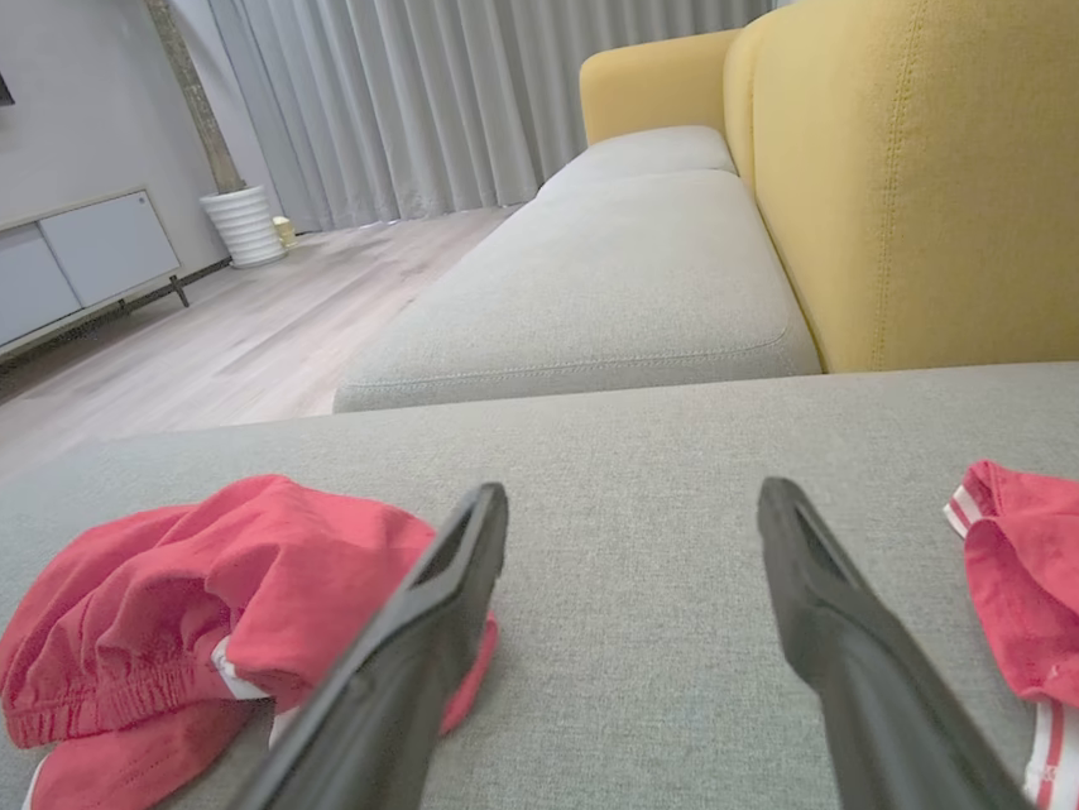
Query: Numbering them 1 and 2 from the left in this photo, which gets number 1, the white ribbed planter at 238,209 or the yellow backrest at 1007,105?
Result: the white ribbed planter
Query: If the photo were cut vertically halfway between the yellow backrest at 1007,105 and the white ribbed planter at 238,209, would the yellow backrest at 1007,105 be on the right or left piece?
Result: right
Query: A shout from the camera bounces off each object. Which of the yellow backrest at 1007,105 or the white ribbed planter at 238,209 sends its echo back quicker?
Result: the yellow backrest
